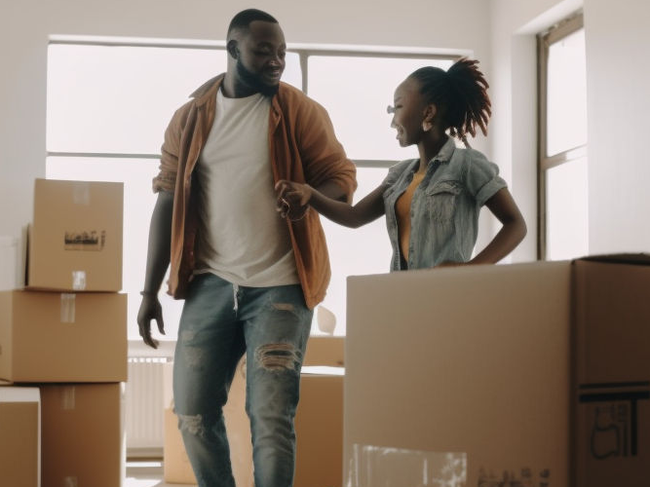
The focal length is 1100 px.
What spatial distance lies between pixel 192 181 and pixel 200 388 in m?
0.47

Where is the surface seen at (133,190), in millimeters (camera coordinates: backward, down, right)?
(-6173, -295, -1060)

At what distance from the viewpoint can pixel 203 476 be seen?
243 centimetres

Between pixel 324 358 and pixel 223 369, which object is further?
pixel 324 358

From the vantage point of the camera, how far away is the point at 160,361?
5848 mm

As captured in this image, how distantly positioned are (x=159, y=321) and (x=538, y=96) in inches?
160

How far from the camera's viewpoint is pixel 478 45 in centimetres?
648

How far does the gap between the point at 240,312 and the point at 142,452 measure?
11.9 feet

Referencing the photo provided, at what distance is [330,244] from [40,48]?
1928 millimetres

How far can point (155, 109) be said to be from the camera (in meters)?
6.24

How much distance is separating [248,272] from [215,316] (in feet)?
0.40

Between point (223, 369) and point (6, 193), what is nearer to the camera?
point (223, 369)

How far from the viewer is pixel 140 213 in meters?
6.16

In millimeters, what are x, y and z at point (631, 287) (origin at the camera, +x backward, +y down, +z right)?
(-916, 37, 257)

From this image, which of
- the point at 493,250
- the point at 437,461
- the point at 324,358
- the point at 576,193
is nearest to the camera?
the point at 437,461

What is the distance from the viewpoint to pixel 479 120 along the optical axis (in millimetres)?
2463

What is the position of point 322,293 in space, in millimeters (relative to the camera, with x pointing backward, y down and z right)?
(-2408, 109, -6)

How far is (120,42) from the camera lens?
20.3 ft

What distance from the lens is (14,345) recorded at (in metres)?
3.88

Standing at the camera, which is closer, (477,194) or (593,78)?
(477,194)

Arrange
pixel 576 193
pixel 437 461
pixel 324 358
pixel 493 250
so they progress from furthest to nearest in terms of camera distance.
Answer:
pixel 576 193, pixel 324 358, pixel 493 250, pixel 437 461

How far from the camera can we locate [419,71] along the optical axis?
2440 mm

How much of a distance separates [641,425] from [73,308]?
3248mm
